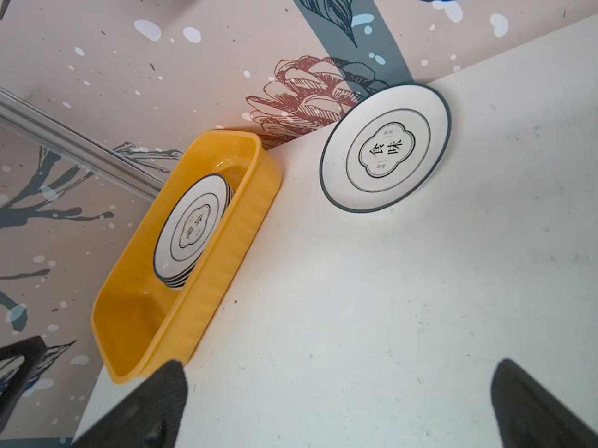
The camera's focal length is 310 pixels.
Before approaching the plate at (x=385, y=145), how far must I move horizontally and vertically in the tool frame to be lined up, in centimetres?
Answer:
Right by 6.4 centimetres, down by 3.8 centimetres.
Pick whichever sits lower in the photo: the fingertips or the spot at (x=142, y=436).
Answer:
The spot at (x=142, y=436).
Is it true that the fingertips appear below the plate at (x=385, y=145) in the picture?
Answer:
Yes.
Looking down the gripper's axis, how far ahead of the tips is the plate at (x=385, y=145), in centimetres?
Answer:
Around 32.6 centimetres.
